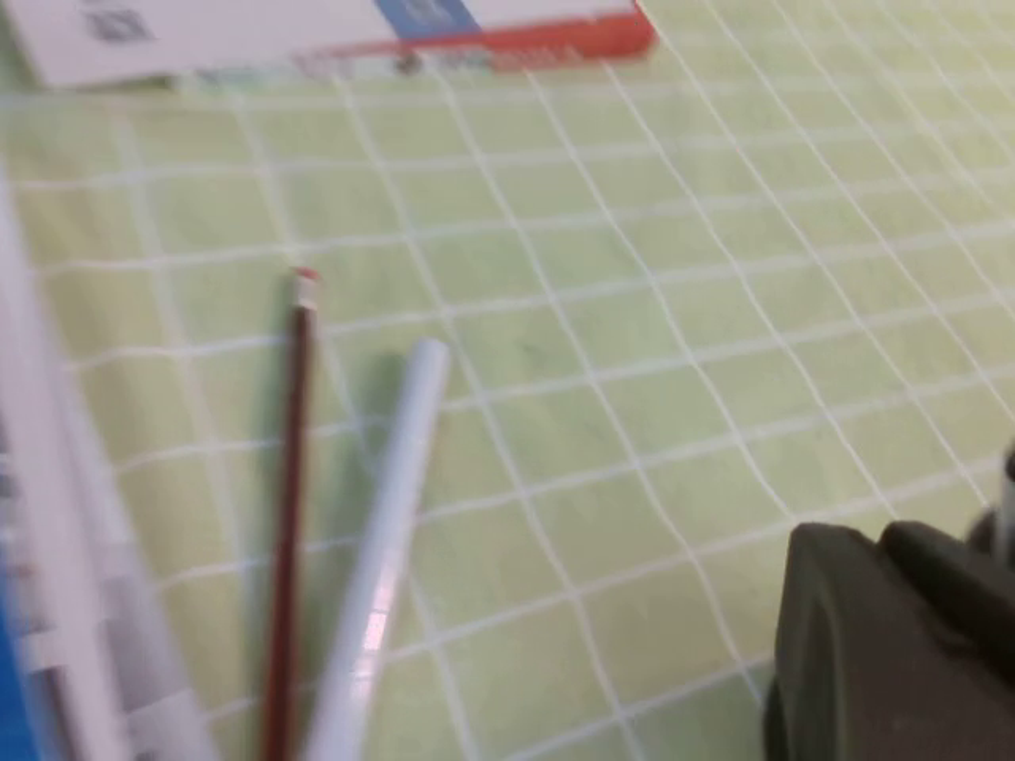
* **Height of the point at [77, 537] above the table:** 2.4 centimeters
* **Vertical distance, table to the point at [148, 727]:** 1.9 centimeters
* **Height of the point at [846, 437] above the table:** 0.0 centimeters
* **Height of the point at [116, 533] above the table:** 1.8 centimeters
